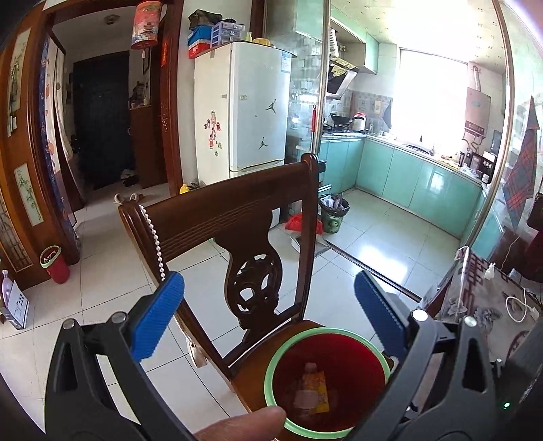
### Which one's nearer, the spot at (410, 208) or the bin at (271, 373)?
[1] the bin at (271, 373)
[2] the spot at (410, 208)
[1] the bin at (271, 373)

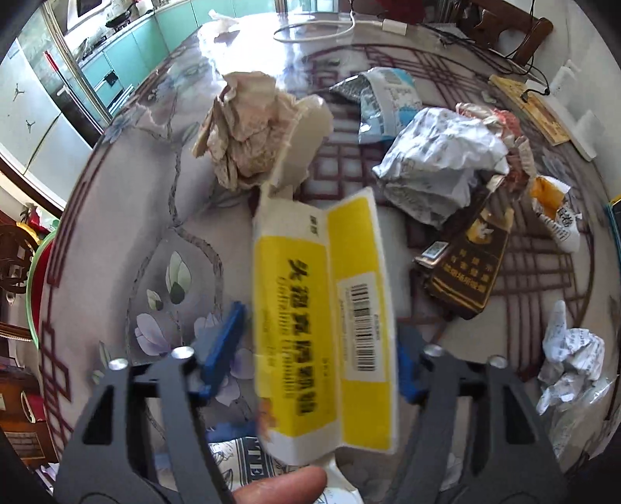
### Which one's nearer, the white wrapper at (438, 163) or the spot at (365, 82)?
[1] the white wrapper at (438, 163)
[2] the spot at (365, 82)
[1] the white wrapper at (438, 163)

